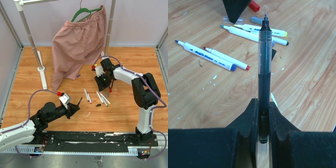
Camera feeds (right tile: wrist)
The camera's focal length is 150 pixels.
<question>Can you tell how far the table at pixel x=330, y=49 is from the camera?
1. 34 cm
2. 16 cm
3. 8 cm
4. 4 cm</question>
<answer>1. 34 cm</answer>
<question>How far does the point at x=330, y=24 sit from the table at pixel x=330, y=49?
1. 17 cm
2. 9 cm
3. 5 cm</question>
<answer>2. 9 cm</answer>
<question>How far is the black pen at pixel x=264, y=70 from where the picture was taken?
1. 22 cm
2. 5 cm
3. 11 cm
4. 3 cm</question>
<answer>3. 11 cm</answer>
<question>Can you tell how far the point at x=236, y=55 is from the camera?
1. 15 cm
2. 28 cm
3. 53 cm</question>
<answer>2. 28 cm</answer>
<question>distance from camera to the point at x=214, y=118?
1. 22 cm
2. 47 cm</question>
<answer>1. 22 cm</answer>
